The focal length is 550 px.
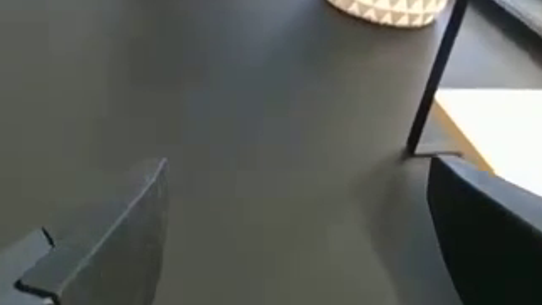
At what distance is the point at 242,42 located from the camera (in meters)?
0.445

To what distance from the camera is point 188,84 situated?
1.251 feet

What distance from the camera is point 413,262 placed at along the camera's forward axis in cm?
28.3

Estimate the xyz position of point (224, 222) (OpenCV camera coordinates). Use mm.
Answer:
(-24, 35, 285)

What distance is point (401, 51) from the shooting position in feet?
1.559

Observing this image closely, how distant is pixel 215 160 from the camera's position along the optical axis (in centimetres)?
32.1

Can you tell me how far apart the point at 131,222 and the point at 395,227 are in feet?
0.778

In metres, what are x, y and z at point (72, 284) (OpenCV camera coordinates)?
(-0.023, 0.015, 0.064)

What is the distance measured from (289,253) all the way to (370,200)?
6.6 cm

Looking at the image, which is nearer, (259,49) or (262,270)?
(262,270)

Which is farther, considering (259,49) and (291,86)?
(259,49)

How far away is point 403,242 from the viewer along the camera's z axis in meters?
0.292

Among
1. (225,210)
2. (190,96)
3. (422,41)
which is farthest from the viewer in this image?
(422,41)

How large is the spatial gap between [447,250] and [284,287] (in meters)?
0.164

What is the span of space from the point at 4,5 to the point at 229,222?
0.291 m

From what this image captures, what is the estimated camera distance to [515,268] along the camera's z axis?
81mm

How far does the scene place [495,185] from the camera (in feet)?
0.300

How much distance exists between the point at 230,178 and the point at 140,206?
22.5cm

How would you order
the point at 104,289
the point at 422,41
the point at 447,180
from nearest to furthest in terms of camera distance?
the point at 104,289 → the point at 447,180 → the point at 422,41

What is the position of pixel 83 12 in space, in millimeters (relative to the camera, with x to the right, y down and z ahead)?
(-157, -117, 443)

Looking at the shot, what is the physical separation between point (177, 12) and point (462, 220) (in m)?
0.415

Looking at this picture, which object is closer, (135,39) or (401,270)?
(401,270)

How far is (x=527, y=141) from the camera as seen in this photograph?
30.6 centimetres
